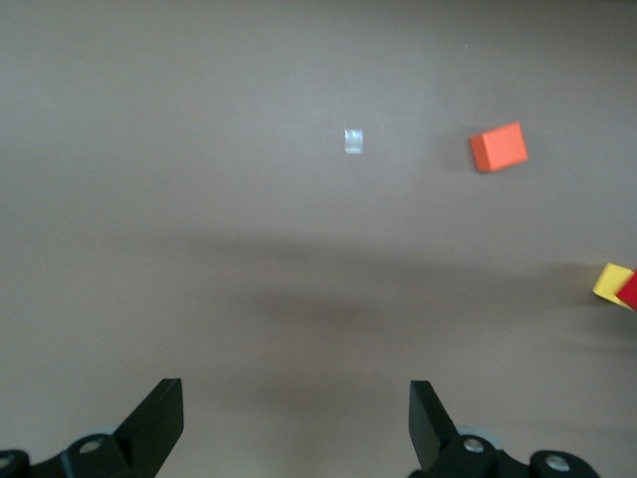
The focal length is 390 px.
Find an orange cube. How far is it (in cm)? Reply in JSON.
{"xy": [499, 148], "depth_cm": 49.4}
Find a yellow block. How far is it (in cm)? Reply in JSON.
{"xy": [613, 278], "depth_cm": 55.3}
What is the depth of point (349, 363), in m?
0.602
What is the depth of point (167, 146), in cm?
54.6
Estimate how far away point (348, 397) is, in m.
0.613
